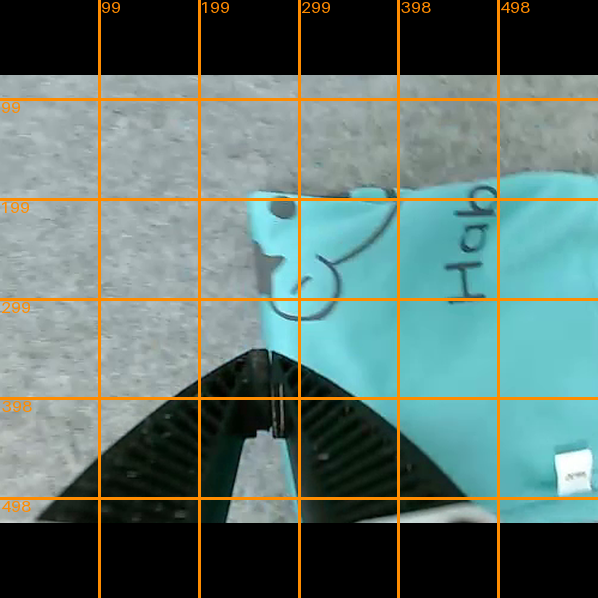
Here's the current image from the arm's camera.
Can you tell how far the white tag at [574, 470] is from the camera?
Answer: 21.8 centimeters
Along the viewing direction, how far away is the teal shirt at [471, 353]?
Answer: 21.1 centimeters
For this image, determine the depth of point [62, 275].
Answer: 21.6 centimeters
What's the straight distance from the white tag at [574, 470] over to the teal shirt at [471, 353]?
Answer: 6.2 centimeters
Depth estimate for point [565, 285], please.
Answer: 22.2 centimeters
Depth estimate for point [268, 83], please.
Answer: 22.6 centimeters
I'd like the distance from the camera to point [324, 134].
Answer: 22.8 centimeters
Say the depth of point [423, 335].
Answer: 20.7 centimeters
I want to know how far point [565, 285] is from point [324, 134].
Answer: 11.6 centimeters
